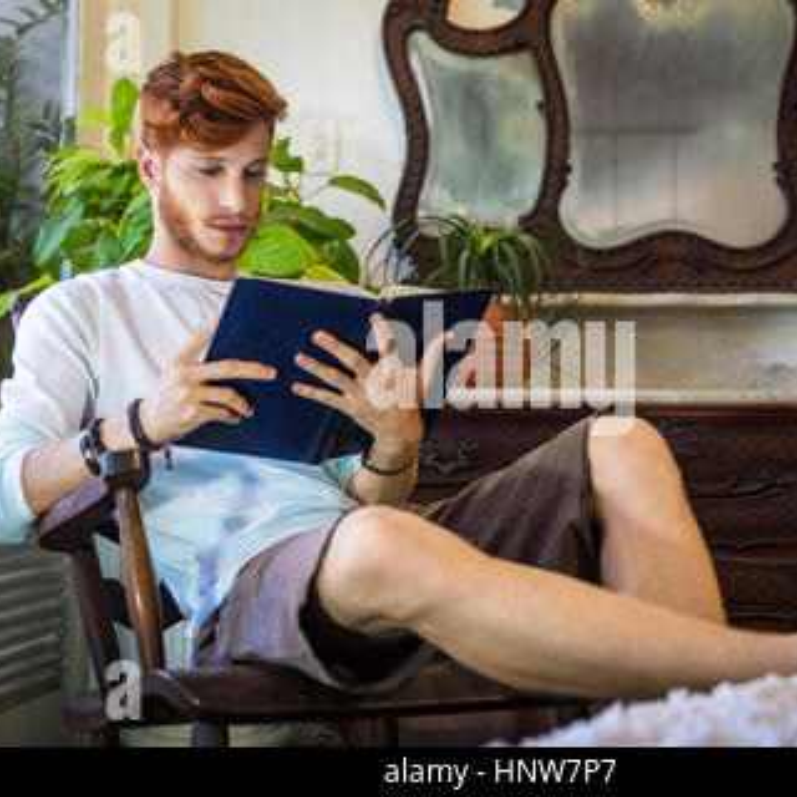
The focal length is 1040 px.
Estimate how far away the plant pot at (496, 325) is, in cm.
237.1
